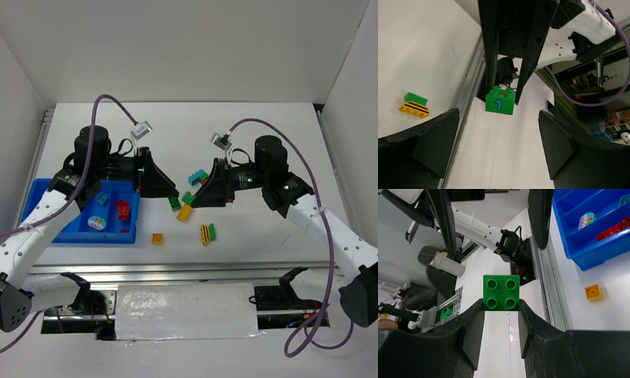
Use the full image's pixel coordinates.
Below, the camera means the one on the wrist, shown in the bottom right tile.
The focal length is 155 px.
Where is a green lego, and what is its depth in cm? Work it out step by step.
Pixel: (501, 293)
Edges: (483, 293), (519, 293)
Apparent size = 519 − 483 = 36 px
Physical size ≈ 3.0 cm
Distance from the camera = focal length × physical size ÷ apparent size = 155 × 3.0 ÷ 36 = 12.9 cm
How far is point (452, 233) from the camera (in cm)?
13.1
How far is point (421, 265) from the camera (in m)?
2.674
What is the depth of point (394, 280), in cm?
256.1
